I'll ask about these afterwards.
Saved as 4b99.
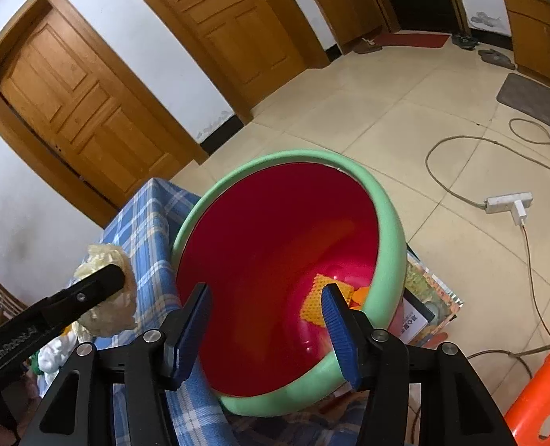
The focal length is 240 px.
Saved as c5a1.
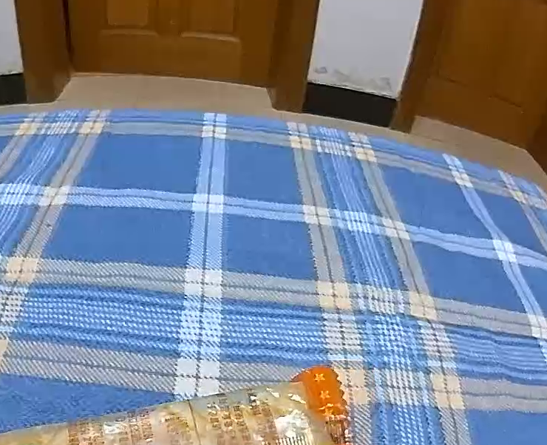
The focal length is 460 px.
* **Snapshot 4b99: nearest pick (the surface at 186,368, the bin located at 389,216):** the surface at 186,368
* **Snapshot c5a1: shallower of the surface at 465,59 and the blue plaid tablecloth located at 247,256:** the blue plaid tablecloth located at 247,256
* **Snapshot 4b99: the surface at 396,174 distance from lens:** 817mm
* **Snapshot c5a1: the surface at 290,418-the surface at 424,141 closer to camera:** the surface at 290,418
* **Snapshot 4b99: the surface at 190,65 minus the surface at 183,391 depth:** 1202mm
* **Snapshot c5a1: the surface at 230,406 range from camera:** 95mm
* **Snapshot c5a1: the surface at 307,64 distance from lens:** 1554mm
